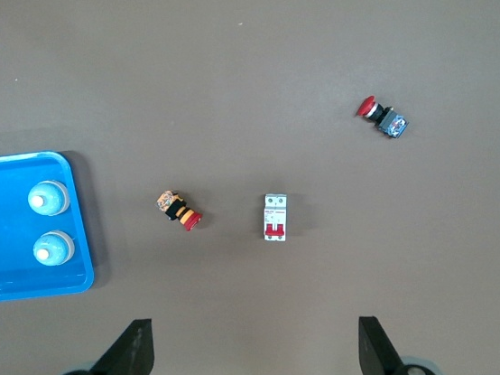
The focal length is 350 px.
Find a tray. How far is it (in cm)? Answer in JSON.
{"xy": [17, 276], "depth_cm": 67.1}
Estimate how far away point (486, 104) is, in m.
0.587
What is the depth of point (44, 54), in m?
0.595
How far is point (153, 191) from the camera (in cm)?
63.4
